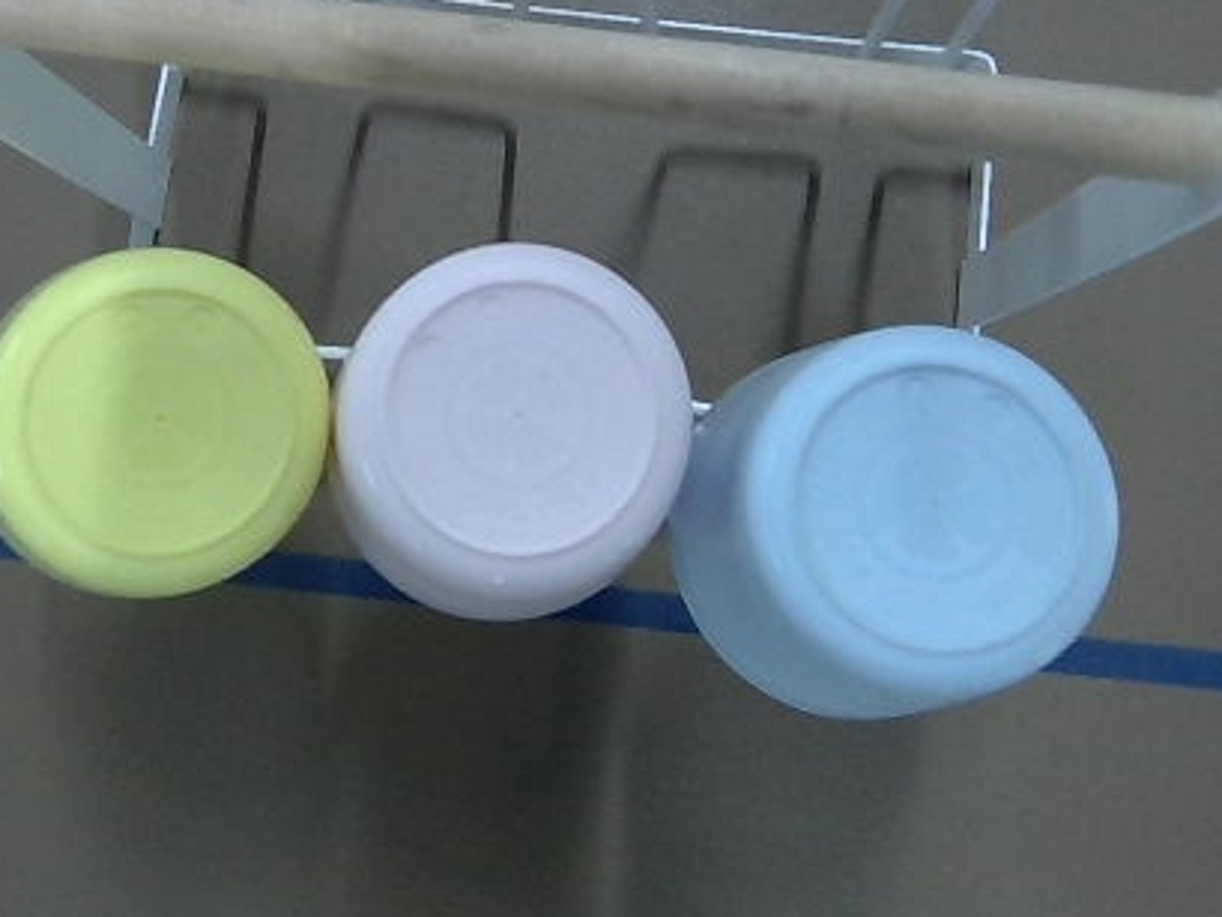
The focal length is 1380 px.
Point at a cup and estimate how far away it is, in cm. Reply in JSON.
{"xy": [897, 509], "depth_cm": 21.2}
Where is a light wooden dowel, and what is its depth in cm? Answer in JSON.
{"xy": [67, 13], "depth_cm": 22.1}
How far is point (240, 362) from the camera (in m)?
0.230
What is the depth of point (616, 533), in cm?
21.6
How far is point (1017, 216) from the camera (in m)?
0.377
